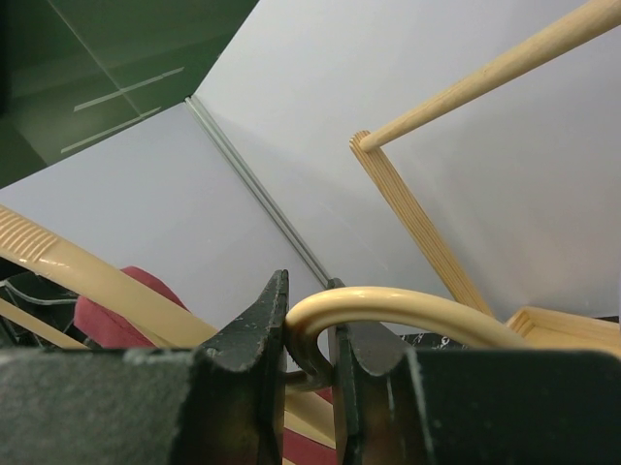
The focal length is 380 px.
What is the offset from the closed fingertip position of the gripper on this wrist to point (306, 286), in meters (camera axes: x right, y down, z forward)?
(-0.023, 0.131, 1.007)

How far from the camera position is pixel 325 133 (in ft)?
2.902

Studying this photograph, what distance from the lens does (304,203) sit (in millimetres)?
1064

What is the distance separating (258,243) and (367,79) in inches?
21.60

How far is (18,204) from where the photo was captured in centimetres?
81.1

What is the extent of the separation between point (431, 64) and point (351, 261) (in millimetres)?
576

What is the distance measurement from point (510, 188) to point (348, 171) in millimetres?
355

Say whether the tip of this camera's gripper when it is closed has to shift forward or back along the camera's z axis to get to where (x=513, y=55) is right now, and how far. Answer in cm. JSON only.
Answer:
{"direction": "forward", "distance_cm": 23.4}

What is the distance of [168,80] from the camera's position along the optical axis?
301.1cm

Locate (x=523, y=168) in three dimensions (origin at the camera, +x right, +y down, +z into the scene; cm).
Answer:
(37.8, -12.4, 68.2)

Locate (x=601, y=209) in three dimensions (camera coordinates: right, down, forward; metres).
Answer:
(0.495, -0.047, 0.648)

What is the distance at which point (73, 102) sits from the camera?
8.644 feet

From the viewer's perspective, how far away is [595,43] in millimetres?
533

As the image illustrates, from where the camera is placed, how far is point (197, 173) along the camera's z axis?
3.449 ft

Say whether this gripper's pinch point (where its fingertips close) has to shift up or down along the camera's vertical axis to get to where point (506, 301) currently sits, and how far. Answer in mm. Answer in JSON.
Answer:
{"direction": "down", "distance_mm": 131}

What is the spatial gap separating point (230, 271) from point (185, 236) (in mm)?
150

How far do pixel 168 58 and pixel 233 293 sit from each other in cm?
254.2

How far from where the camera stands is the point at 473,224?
806 mm

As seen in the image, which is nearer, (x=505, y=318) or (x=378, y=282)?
(x=505, y=318)

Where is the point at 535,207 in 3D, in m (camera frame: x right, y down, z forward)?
(0.416, -0.055, 0.711)

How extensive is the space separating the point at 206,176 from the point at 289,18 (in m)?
0.475

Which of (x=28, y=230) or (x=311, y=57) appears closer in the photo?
(x=28, y=230)

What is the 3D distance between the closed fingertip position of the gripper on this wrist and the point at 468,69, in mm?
633

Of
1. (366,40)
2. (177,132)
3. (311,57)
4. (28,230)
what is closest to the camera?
(28,230)

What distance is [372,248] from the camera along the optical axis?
1.018 metres

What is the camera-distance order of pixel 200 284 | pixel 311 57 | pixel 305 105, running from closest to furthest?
1. pixel 311 57
2. pixel 305 105
3. pixel 200 284

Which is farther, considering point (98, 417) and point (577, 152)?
point (577, 152)
